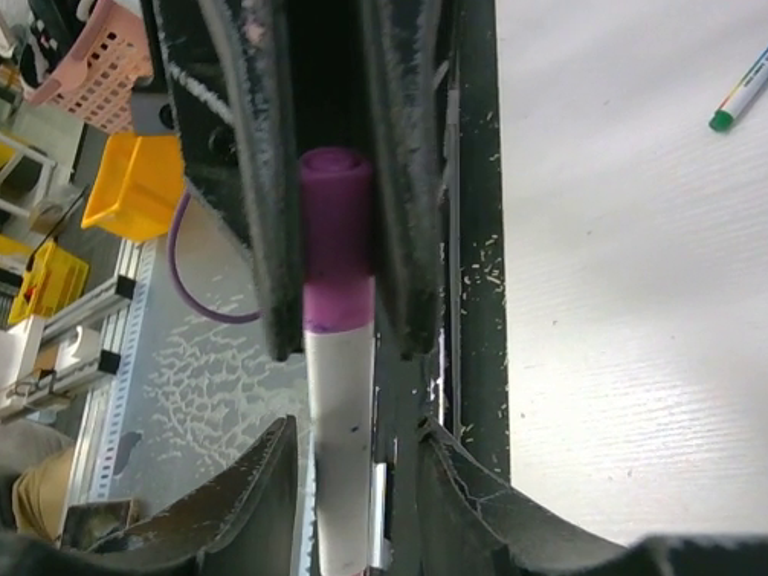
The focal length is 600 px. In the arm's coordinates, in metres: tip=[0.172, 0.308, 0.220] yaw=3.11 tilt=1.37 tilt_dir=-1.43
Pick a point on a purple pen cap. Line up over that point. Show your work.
Purple pen cap: pixel (335, 173)
Where the gripper would land: (638, 518)
Offset right in the picture ≈ 0.049 m, after correcting for the viewing angle (in raw pixels, the point is left of the landing spot)
Offset up in the picture ≈ 0.014 m
Picture right, in the arm's axes = (cos(yaw), sin(yaw)) = (cos(3.11), sin(3.11)) = (-1.000, 0.032)
Picture up, in the arm's axes = (-sin(yaw), cos(yaw)) = (-0.032, -1.000)
Move = offset right × picture right + offset up × picture up = 0.049 × (-1.000, 0.032) + 0.014 × (-0.032, -1.000) = (-0.049, -0.012) m
Target = tip + move = (0.172, 0.308) + (-0.049, -0.012) = (0.123, 0.296) m
Length of the move = √((-0.049)² + (-0.012)²) = 0.050 m
Lined up before the move (within 0.02 m)? 0.050 ≥ 0.02, so no
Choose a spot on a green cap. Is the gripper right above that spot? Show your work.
Green cap: pixel (721, 122)
Where the gripper would land: (638, 518)
Offset right in the picture ≈ 0.084 m
Offset up in the picture ≈ 0.199 m
Picture right, in the arm's axes = (cos(yaw), sin(yaw)) = (cos(3.11), sin(3.11)) = (-1.000, 0.032)
Picture up, in the arm's axes = (-sin(yaw), cos(yaw)) = (-0.032, -1.000)
Move = offset right × picture right + offset up × picture up = 0.084 × (-1.000, 0.032) + 0.199 × (-0.032, -1.000) = (-0.090, -0.196) m
Target = tip + move = (0.172, 0.308) + (-0.090, -0.196) = (0.082, 0.112) m
Length of the move = √((-0.090)² + (-0.196)²) = 0.216 m
Lined up (within 0.02 m)? 0.216 ≥ 0.02, so no
